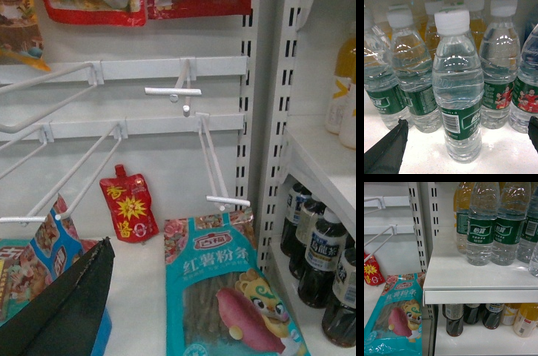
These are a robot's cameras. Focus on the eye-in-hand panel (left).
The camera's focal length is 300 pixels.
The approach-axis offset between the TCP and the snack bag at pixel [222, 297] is 23.8 centimeters.
